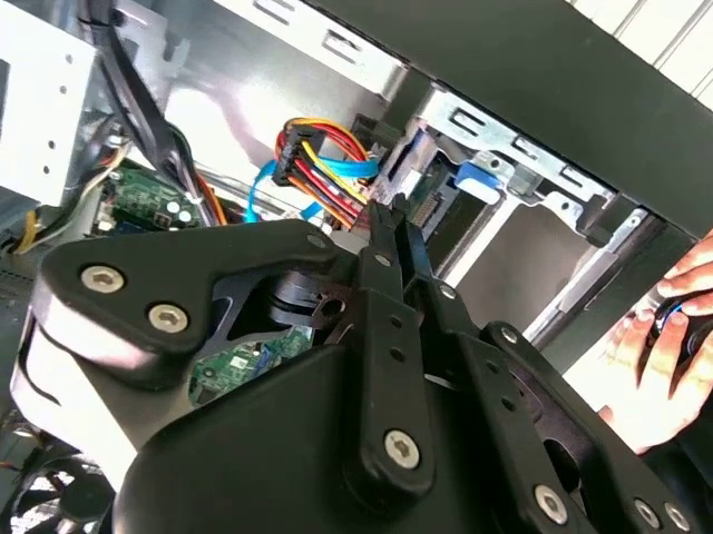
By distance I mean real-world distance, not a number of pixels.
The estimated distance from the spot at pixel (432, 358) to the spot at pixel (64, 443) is 14.5 inches.
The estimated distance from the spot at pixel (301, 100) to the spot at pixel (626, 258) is 8.7 inches.
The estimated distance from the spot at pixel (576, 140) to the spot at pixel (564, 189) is 1.1 inches.
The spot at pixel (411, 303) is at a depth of 5.0 inches.
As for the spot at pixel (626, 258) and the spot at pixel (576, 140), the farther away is the spot at pixel (626, 258).
